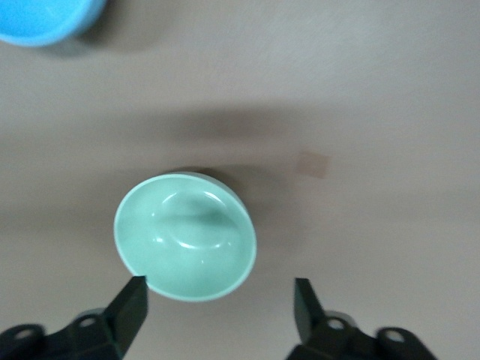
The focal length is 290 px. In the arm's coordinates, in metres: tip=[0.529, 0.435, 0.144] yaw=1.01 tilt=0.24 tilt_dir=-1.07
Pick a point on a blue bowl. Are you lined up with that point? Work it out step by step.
Blue bowl: at (31, 22)
Where the gripper would land: (246, 195)
Error right in the image ≈ -0.182 m
Error up in the image ≈ 0.160 m
Image right, in the arm's axes = (cos(yaw), sin(yaw)) = (cos(1.01), sin(1.01)) = (0.532, 0.847)
Image up, in the arm's axes = (-sin(yaw), cos(yaw)) = (-0.847, 0.532)
Move = error right × image right + error up × image up = -0.182 × (0.532, 0.847) + 0.160 × (-0.847, 0.532) = (-0.232, -0.069) m
New position = tip + move = (0.529, 0.435) + (-0.232, -0.069) = (0.297, 0.366) m
Length of the move = √((-0.232)² + (-0.069)²) = 0.242 m
Lined up (within 0.02 m)? 0.242 ≥ 0.02, so no
